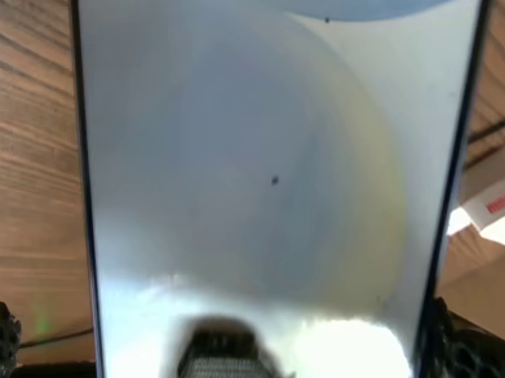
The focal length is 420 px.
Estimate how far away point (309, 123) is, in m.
0.080
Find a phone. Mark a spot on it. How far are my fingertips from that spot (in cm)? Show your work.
Where the fingertips would meet: pixel (216, 325), depth ≈ 9.5 cm
Phone: pixel (278, 58), depth ≈ 7.7 cm
Forward = object depth - fingertip depth = 7.7 - 9.5 = -1.8 cm
Right of the fingertips ≈ 1.2 cm
Down from the fingertips ≈ -5.6 cm
Straight-line distance = √(forward² + right² + down²) = √((-1.8)² + 1.2² + (-5.6)²) = 6.0 cm
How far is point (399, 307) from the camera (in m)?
0.089
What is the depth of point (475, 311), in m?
0.647
